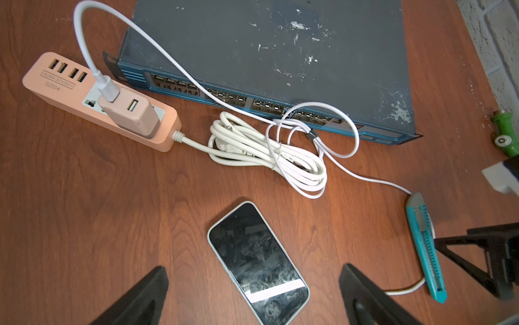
In the end effector frame, what up/down move lines me up with the power strip? 7.7 centimetres up.
After a 15 centimetres push forward along its pointing axis, is the end effector still shy of the phone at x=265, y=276? (Y/N) N.
The power strip right of the gripper? (Y/N) N.
